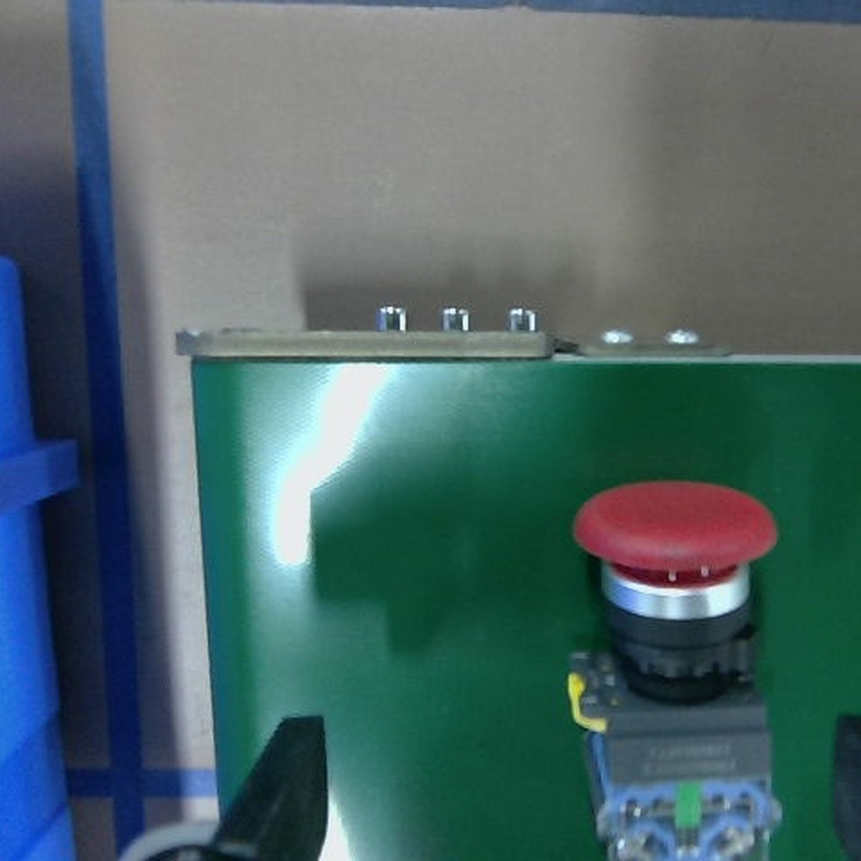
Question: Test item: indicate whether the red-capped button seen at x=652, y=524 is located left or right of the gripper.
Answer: right

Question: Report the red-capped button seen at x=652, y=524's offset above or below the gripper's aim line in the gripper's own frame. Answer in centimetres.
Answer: 3.6 up

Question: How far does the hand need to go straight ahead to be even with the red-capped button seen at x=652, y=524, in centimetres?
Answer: 1.9

